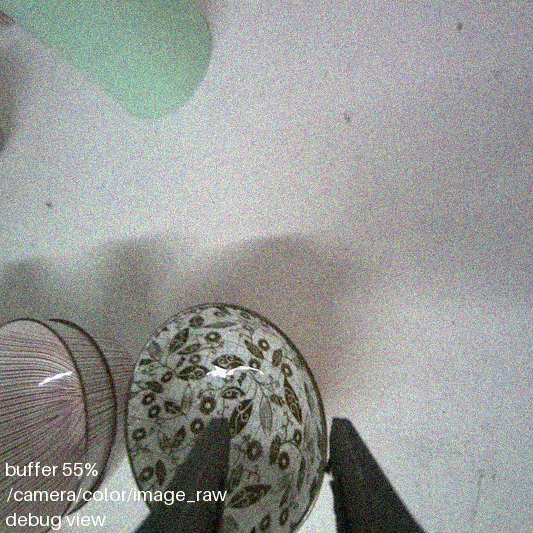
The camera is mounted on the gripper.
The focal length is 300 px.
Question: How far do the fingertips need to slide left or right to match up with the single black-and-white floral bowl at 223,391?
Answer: Left 1.3 inches

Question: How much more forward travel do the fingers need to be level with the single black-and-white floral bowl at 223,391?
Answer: 2.9 inches

